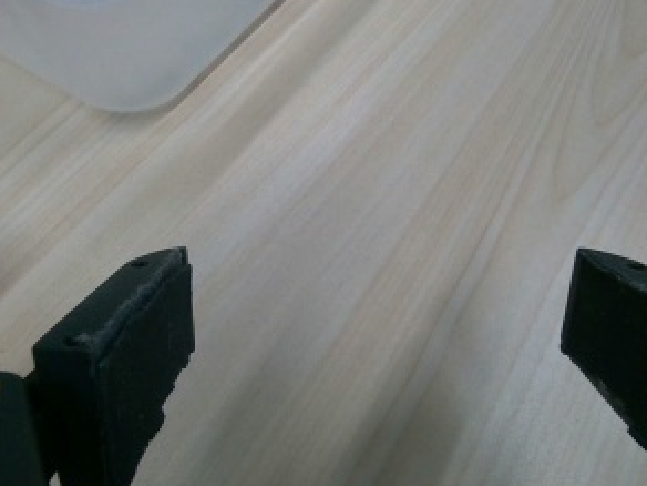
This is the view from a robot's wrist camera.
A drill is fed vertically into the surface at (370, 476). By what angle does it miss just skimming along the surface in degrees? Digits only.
90
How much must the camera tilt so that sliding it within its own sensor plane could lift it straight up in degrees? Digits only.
64
